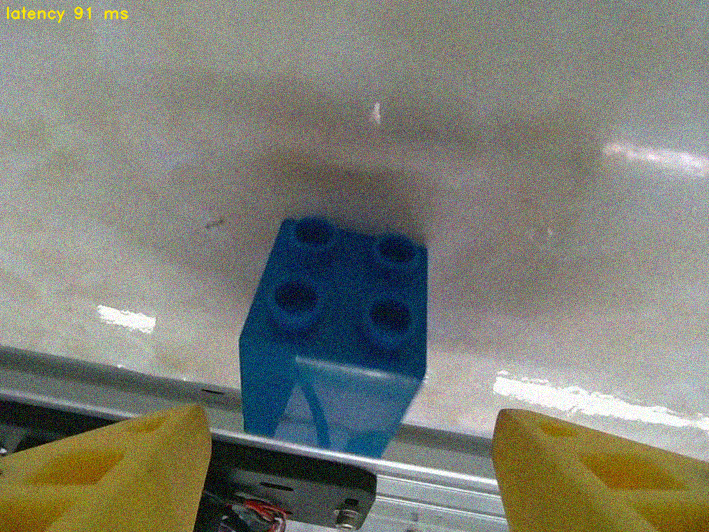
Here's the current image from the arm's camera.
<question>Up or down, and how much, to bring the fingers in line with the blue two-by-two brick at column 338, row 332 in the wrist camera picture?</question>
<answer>Up 2.9 cm</answer>
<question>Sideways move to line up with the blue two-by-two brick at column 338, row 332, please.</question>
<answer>Left 0.2 cm</answer>
